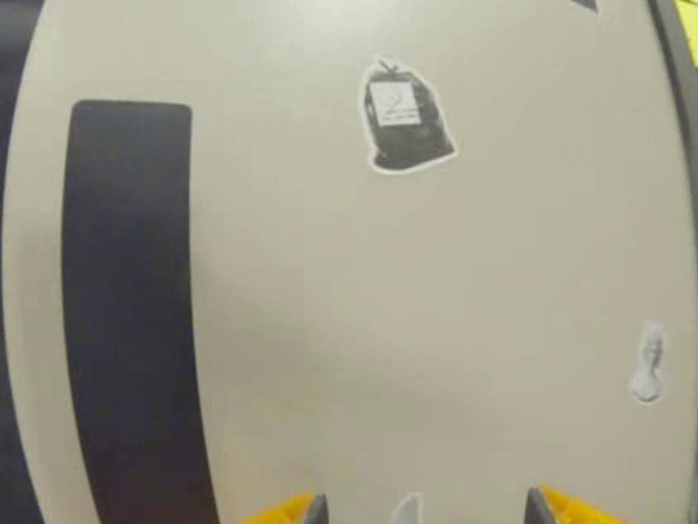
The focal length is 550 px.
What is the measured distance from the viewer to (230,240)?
5.97 inches

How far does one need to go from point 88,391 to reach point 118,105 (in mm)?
89

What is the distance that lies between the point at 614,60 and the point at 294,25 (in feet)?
0.695

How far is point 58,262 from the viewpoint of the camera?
0.413 feet

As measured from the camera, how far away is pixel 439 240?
7.50 inches

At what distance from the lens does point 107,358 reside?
130 millimetres

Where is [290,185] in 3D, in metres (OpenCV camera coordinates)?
(-0.019, -0.027, 0.163)

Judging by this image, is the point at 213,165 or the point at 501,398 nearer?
the point at 213,165

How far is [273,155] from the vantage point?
0.526ft

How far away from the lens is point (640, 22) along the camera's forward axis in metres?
0.305

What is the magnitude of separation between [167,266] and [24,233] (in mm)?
42

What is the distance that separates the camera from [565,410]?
222mm

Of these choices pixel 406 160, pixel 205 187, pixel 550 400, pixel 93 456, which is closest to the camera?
pixel 93 456

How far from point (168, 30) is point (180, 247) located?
76 millimetres

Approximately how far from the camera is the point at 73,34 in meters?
0.129

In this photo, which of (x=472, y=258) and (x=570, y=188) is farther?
(x=570, y=188)

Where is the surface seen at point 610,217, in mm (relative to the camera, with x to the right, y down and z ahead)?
(135, -28, 250)

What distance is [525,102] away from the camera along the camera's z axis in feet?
0.731

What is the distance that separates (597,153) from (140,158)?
0.219m

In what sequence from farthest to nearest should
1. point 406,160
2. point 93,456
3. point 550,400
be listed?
point 550,400 → point 406,160 → point 93,456

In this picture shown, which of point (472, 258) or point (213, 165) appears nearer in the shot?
point (213, 165)

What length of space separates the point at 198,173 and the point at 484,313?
0.121 meters

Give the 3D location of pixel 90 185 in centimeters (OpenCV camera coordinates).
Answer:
(-7.1, -2.4, 13.1)
